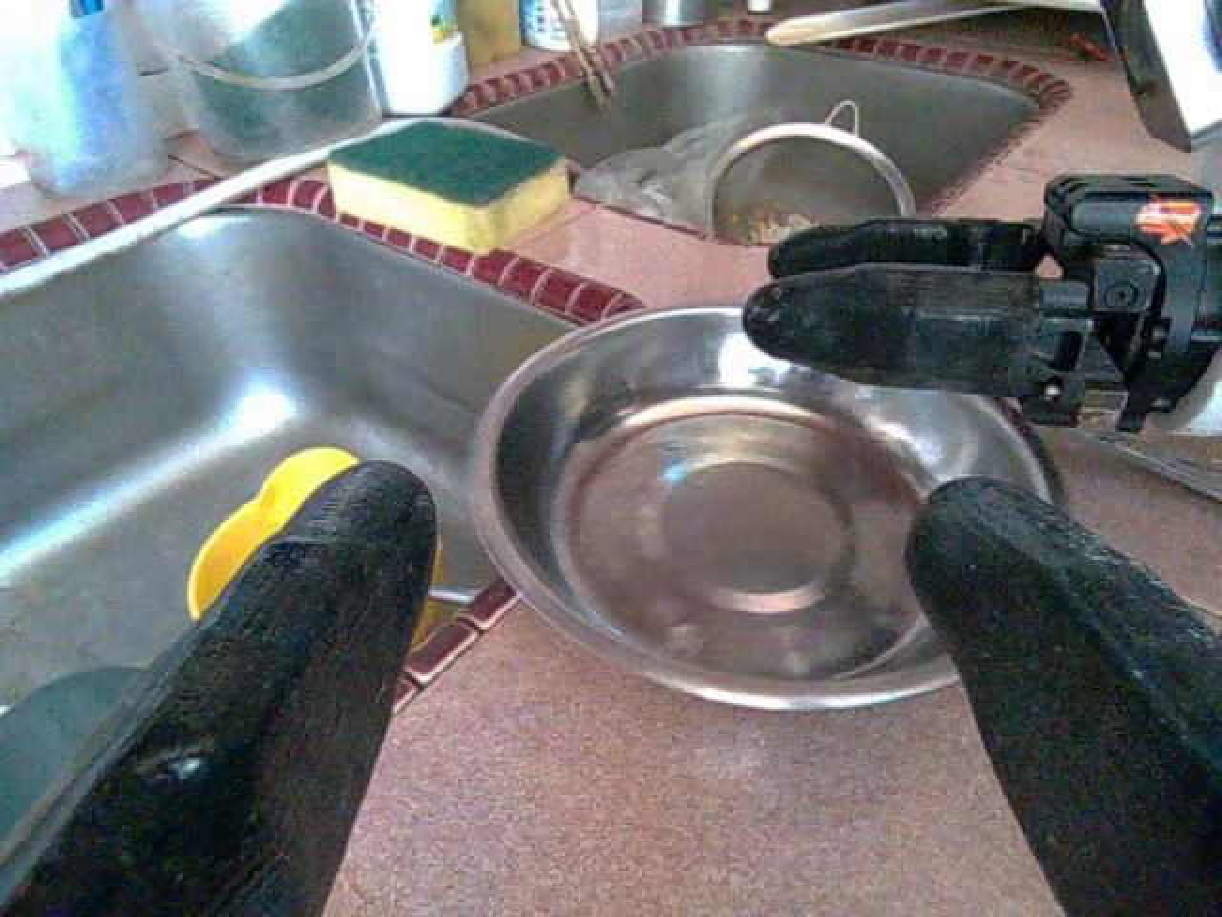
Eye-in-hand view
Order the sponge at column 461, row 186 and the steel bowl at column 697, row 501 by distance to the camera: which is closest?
the steel bowl

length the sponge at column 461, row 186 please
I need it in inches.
roughly 4.2 in

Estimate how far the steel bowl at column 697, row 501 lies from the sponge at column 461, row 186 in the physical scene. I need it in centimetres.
roughly 20.3 cm

